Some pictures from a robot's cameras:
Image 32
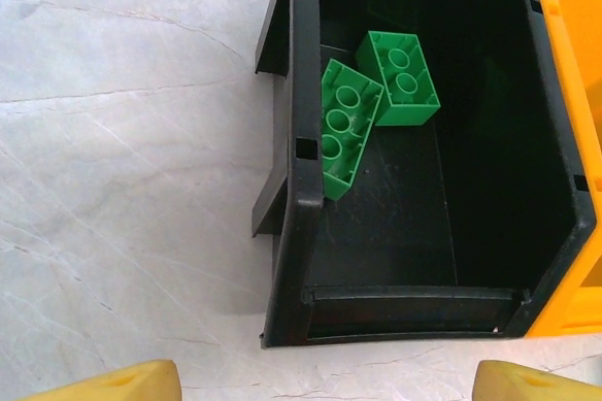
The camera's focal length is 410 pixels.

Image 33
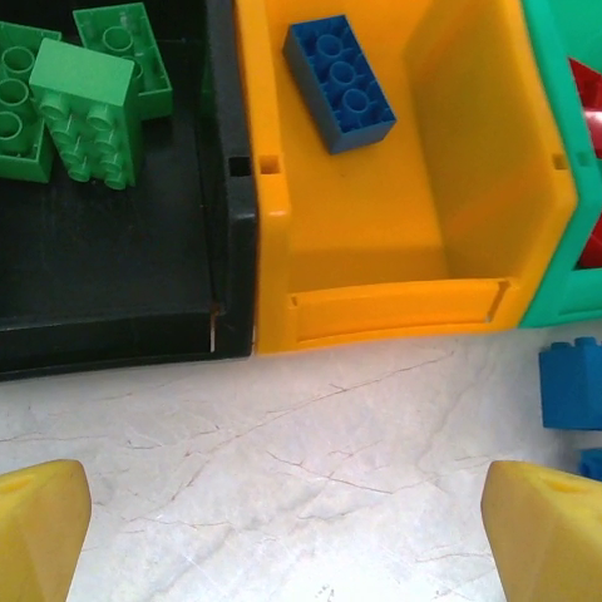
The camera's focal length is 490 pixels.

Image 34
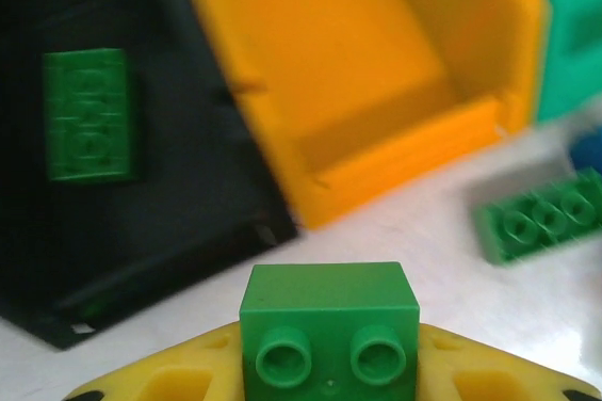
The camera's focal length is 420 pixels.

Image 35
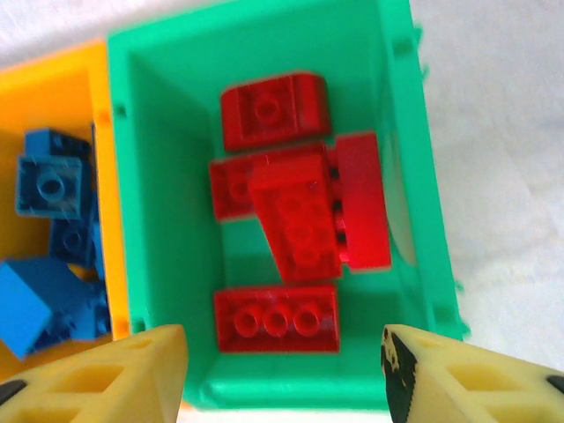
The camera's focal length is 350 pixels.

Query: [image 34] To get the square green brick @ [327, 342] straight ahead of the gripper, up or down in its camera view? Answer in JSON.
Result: {"value": "up"}
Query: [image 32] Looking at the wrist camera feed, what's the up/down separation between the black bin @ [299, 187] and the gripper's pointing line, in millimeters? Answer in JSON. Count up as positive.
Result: {"up_mm": 32}
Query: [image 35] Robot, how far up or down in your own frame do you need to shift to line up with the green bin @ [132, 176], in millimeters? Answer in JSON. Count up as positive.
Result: {"up_mm": 24}
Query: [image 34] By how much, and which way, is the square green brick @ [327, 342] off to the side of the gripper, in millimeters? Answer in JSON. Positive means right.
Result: {"right_mm": -1}
